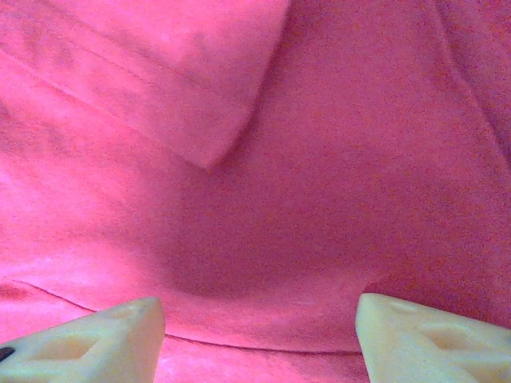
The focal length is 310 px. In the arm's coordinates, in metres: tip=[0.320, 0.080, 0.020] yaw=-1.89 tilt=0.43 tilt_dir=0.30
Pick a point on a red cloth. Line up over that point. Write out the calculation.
Red cloth: at (254, 163)
Where the gripper would land: (264, 305)
Error right in the image ~ -0.002 m
Error up in the image ~ 0.044 m
Image right, in the arm's axes = (cos(yaw), sin(yaw)) = (cos(-1.89), sin(-1.89)) = (-0.314, -0.949)
Image up, in the arm's axes = (-sin(yaw), cos(yaw)) = (0.949, -0.314)
Move = error right * image right + error up * image up = -0.002 * (-0.314, -0.949) + 0.044 * (0.949, -0.314) = (0.042, -0.012) m
Target = tip + move = (0.320, 0.080) + (0.042, -0.012) = (0.362, 0.068) m
Length of the move = sqrt(0.042**2 + (-0.012)**2) = 0.044 m
Lined up before the move (within 0.02 m)? 0.044 >= 0.02, so no
